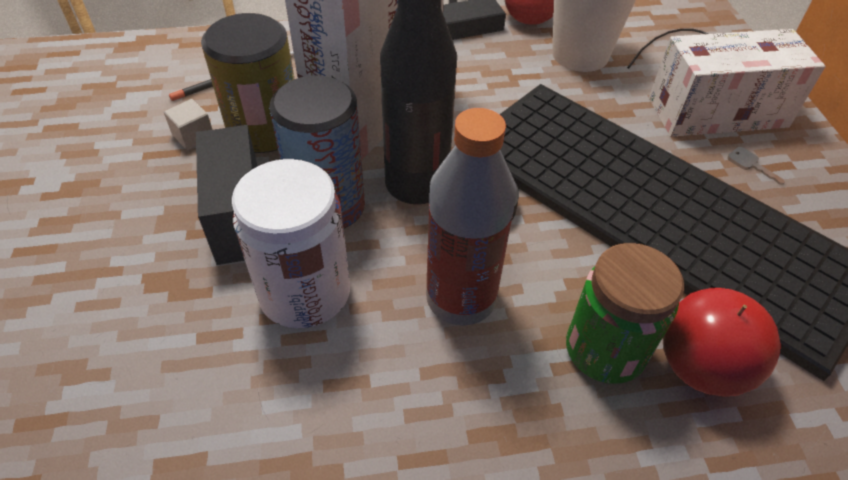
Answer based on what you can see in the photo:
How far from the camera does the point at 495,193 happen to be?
0.40 metres

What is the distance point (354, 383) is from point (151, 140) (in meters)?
0.34

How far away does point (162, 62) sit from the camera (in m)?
0.71

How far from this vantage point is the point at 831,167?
627 millimetres

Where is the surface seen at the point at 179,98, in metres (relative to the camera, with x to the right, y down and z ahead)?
(-0.255, -0.148, 0.673)

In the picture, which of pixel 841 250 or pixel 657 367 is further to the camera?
pixel 841 250

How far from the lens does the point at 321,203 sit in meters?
0.42

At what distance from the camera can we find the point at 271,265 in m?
0.43

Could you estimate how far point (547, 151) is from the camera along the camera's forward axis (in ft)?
2.01

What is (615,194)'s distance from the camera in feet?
1.89

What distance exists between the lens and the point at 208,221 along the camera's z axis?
497 mm

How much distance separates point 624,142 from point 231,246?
0.38m

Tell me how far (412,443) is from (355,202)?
0.21 meters

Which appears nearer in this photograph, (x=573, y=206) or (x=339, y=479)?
(x=339, y=479)

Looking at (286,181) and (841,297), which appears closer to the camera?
(286,181)

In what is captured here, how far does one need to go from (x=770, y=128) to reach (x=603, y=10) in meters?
0.21

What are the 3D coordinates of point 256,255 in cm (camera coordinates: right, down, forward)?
(-11.2, 1.0, 43.1)
